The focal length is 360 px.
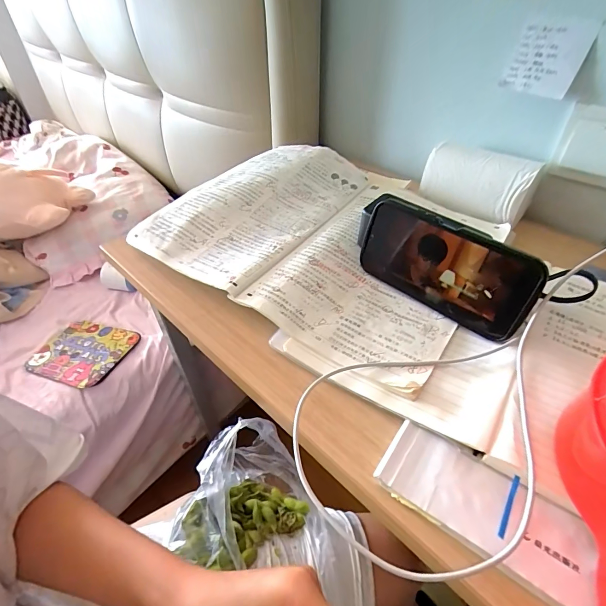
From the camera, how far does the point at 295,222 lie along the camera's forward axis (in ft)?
1.485

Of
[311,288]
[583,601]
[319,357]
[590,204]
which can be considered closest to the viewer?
[583,601]

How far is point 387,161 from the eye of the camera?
79.4 centimetres

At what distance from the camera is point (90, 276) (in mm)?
836

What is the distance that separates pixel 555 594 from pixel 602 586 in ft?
0.087

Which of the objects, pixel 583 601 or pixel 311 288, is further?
pixel 311 288

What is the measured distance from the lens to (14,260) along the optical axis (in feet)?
2.709

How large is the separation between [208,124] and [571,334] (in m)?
0.711

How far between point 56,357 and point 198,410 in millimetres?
289

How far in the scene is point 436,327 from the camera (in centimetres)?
34.3

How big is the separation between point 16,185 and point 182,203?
539mm

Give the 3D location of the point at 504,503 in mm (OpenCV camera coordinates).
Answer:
(133, 132, 238)

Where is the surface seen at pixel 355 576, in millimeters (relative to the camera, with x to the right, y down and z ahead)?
(57, 297, 393)

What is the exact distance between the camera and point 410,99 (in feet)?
2.151

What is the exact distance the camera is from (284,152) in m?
0.552

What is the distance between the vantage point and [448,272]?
0.336m

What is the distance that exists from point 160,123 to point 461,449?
0.927 m

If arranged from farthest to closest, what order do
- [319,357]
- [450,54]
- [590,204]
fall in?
[450,54] → [590,204] → [319,357]

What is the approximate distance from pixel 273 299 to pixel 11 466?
0.827 ft

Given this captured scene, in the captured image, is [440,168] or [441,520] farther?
[440,168]

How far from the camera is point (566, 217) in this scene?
0.471 meters

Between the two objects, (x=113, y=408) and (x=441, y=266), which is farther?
(x=113, y=408)

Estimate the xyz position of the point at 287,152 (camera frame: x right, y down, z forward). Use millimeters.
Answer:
(-24, -230, 551)
